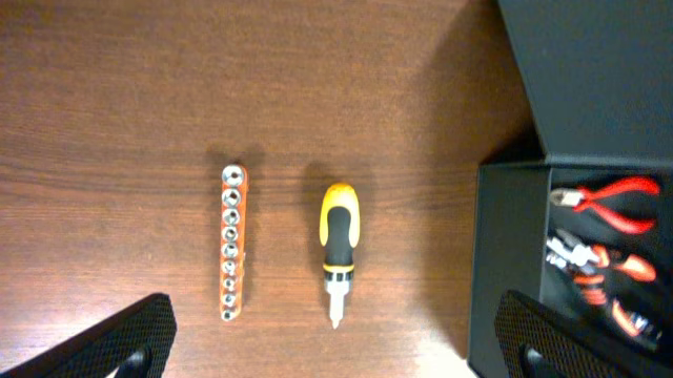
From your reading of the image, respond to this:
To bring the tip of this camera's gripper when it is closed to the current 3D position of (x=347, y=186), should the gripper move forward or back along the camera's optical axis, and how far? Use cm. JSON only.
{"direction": "forward", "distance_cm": 16.6}

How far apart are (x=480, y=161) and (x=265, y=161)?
18.4cm

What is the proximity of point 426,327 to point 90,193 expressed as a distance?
296 millimetres

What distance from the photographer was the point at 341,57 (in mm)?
278

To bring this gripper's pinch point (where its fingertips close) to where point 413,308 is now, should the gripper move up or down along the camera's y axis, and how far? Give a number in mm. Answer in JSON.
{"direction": "down", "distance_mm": 70}

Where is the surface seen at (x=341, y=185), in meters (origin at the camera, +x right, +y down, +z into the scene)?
(0.003, -0.004, 0.262)

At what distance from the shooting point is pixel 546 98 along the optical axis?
0.237 meters

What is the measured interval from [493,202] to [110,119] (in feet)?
1.012

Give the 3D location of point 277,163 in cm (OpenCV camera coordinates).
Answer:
(-4.9, -2.2, 27.6)

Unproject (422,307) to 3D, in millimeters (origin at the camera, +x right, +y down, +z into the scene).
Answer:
(74, 103, 299)

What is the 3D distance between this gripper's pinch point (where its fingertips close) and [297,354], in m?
0.223

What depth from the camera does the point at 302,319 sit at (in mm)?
287

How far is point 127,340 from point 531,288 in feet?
0.784

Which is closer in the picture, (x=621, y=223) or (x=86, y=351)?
(x=86, y=351)

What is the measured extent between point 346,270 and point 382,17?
0.208 m

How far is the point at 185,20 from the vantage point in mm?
262

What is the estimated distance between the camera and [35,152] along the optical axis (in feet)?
0.836

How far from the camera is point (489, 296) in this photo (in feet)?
0.916

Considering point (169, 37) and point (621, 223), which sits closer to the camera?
point (169, 37)

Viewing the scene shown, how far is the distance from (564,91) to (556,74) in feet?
0.053

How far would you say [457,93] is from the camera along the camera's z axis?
0.957 feet

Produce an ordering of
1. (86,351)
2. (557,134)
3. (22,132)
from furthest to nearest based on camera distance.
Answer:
(22,132) → (557,134) → (86,351)

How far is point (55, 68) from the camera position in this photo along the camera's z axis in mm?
253

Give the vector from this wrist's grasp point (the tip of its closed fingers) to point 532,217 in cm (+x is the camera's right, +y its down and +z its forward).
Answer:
(13.4, -1.5, 13.7)

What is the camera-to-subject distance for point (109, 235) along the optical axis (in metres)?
0.264

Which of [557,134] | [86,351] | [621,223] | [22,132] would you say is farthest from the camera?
[621,223]
